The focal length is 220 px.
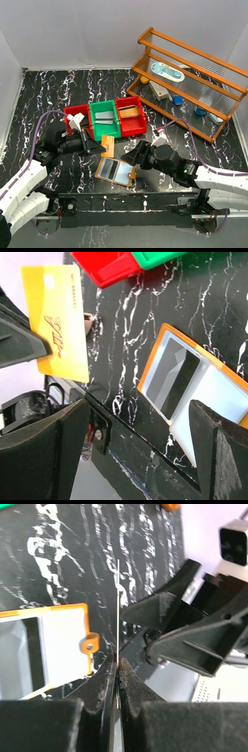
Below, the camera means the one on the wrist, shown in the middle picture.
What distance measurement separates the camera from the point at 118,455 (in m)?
0.385

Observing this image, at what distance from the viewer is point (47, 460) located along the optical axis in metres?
0.092

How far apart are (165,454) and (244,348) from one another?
164mm

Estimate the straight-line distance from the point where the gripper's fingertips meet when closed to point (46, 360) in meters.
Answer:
0.090

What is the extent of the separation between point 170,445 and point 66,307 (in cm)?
20.1

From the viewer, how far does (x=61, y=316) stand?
0.172 m

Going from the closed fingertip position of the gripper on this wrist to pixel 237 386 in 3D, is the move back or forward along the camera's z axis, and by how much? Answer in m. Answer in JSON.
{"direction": "forward", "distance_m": 0.042}

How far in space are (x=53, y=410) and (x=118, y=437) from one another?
13.7cm

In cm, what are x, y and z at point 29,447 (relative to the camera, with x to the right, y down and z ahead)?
(-3.2, 2.4, 7.9)

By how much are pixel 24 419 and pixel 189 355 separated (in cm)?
29.0

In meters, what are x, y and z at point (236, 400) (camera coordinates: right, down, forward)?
(0.101, 0.022, 0.191)

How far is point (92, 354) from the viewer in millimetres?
470

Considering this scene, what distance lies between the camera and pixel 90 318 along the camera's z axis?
46.6 centimetres

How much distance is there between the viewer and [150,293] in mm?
309

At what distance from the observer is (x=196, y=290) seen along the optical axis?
0.795ft

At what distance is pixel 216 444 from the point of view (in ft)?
0.289

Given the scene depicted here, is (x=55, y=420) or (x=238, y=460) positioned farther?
(x=55, y=420)

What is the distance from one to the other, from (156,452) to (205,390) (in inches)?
5.08

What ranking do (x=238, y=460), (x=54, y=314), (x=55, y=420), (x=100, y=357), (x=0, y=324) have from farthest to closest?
(x=100, y=357) > (x=0, y=324) > (x=54, y=314) > (x=55, y=420) > (x=238, y=460)

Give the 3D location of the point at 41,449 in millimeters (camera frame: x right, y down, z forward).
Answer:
(-30, 28, 88)

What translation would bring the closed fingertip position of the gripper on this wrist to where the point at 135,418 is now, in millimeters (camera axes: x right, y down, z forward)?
(10, 45, 189)

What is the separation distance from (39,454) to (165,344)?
210 mm

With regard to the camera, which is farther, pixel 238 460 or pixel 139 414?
pixel 139 414

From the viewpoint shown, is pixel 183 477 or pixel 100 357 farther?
pixel 100 357

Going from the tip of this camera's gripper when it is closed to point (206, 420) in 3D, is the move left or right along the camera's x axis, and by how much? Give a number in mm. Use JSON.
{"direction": "right", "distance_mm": 30}

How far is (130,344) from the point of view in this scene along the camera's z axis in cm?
35.1

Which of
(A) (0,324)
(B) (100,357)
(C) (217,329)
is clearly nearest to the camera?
(A) (0,324)
